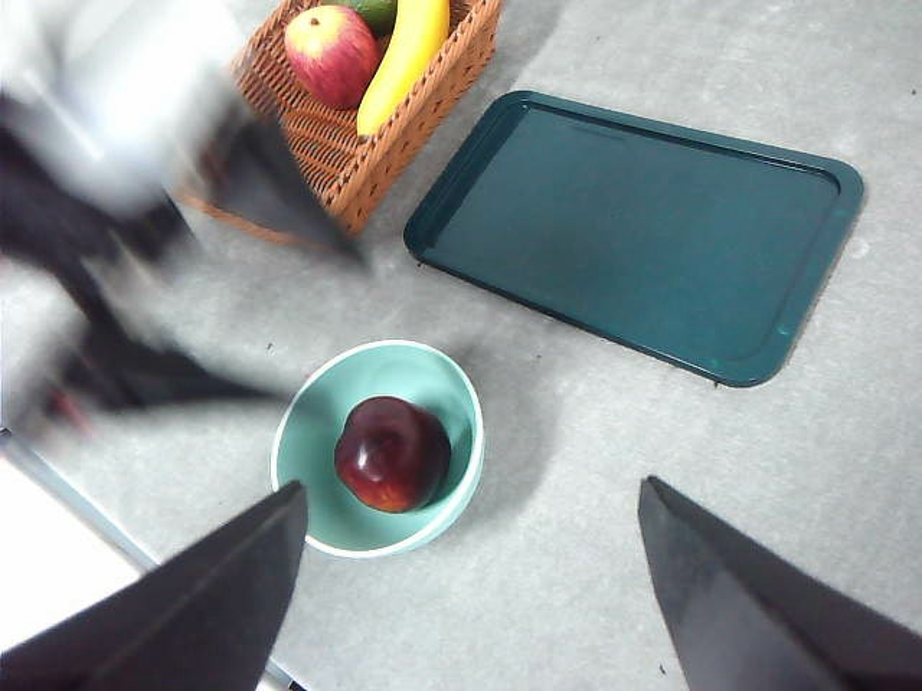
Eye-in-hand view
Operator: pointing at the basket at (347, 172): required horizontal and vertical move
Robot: left: 8.4 cm, up: 2.2 cm
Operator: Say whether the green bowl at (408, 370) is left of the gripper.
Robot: yes
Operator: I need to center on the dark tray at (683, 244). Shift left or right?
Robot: right
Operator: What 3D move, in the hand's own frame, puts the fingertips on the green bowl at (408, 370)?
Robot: left: 4.0 cm, down: 8.7 cm, forward: 25.9 cm
